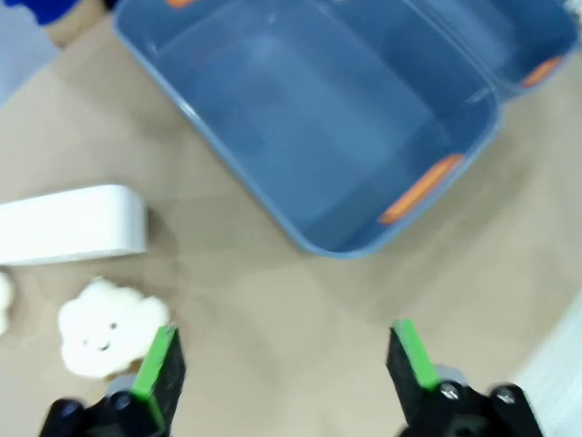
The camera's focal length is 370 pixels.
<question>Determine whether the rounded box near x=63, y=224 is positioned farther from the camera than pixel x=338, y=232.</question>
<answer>No</answer>
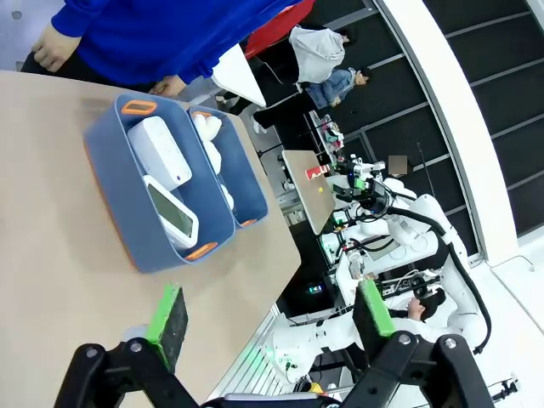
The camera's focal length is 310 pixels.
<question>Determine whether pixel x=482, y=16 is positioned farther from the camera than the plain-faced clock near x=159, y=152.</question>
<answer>Yes</answer>
